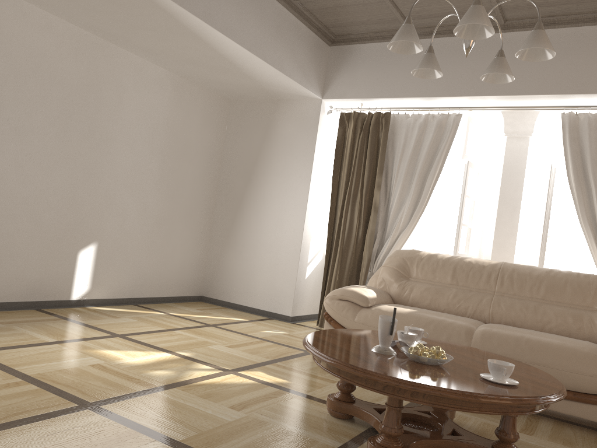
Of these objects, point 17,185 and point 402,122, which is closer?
point 17,185

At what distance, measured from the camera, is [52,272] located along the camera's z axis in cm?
424

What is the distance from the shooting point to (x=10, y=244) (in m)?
3.92

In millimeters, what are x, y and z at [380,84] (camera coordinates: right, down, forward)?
(791, -1348, 4991)

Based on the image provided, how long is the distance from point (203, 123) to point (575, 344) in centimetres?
409

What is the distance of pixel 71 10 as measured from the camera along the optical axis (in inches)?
152

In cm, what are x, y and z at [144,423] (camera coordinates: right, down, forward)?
(-64, 83, 214)

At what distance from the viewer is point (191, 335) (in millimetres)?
3983

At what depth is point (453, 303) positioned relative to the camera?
3.76 m

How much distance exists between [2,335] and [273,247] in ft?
9.05

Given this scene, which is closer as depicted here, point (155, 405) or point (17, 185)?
point (155, 405)

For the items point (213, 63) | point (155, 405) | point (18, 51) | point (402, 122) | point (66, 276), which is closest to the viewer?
point (155, 405)

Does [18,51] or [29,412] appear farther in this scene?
[18,51]

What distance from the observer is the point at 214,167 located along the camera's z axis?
5.81 meters

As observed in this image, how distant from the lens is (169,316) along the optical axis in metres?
4.64

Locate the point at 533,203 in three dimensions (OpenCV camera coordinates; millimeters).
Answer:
(2284, -201, 5033)

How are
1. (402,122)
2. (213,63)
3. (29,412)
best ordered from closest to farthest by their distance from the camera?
(29,412), (213,63), (402,122)

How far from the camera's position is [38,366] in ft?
8.86

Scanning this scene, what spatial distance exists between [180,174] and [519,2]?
345 cm

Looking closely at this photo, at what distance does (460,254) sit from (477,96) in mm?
1449

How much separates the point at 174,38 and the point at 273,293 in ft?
8.63

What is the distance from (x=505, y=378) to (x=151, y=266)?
3.85m

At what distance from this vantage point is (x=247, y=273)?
5565mm
